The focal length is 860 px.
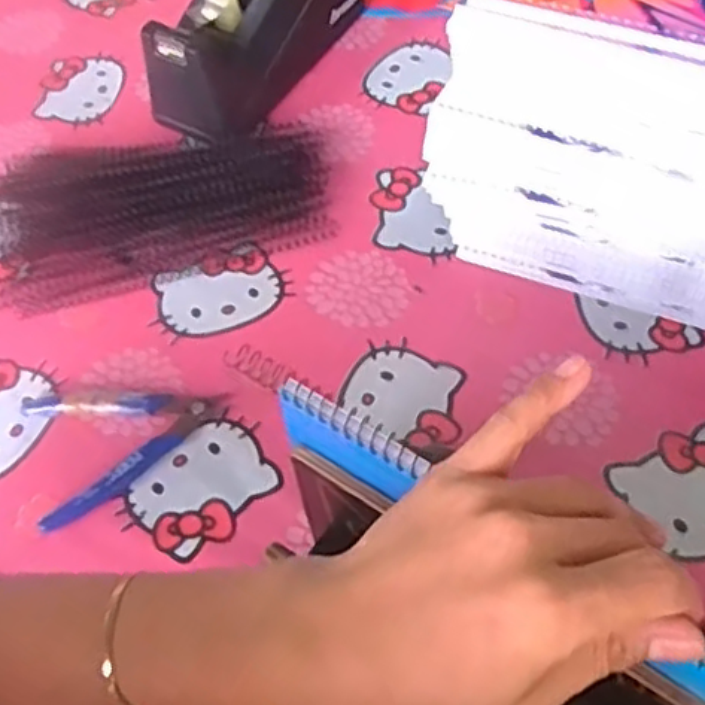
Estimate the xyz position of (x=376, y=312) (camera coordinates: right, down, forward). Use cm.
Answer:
(1.6, -2.7, 56.7)

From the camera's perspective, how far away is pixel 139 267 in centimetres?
59.4

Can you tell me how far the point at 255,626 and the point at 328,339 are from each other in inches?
11.02

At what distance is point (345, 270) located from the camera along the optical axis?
23.09 inches

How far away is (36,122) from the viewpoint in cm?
69.3

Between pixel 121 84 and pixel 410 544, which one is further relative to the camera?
pixel 121 84

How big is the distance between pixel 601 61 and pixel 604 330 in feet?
0.568

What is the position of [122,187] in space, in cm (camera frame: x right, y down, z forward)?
(-16.4, -11.8, 61.1)

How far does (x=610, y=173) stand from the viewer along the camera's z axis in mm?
482

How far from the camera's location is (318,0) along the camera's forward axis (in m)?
0.673

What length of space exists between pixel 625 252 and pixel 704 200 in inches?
2.51

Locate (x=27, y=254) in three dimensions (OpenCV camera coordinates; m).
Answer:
(-0.230, -0.070, 0.609)

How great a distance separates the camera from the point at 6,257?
613 millimetres

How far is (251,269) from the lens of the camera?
0.592 m

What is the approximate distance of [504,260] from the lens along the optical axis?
1.868ft

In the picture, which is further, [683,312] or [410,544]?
[683,312]

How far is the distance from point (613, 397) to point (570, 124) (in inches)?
6.42

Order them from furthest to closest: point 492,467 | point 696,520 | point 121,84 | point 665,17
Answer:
point 121,84
point 696,520
point 665,17
point 492,467

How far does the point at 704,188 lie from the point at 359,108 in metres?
0.301

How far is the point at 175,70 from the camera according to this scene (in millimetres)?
612

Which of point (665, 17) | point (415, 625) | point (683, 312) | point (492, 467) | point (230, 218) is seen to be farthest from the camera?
point (230, 218)

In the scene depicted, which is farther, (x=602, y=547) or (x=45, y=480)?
(x=45, y=480)

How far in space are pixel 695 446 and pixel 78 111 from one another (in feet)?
1.745
